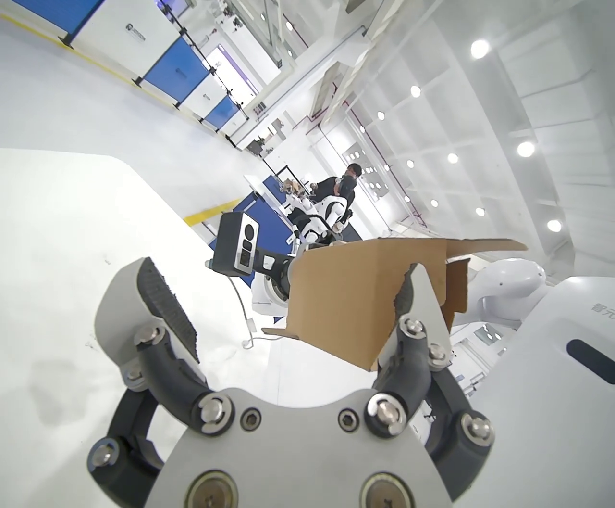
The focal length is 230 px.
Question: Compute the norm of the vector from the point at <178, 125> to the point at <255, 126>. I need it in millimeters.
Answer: ~2307mm

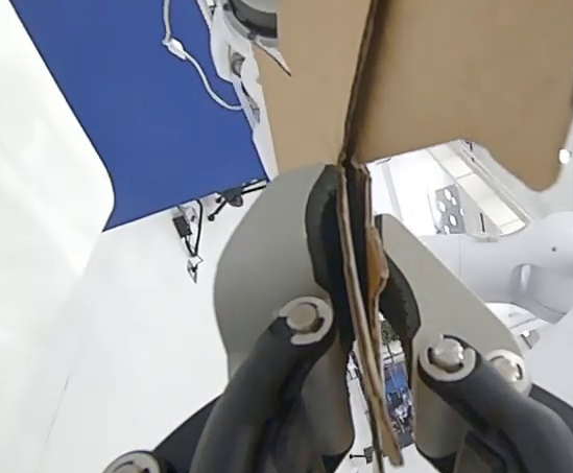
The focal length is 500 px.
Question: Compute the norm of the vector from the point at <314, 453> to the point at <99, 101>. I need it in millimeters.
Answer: ~1226mm

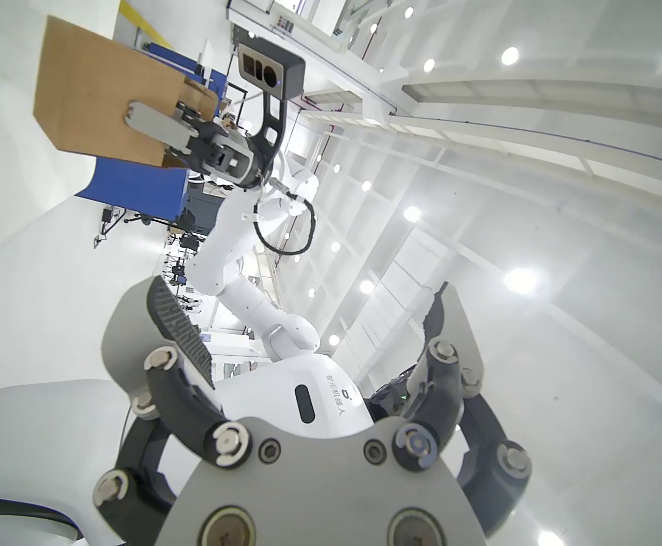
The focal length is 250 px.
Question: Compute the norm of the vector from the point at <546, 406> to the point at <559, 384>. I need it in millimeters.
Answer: ~283mm

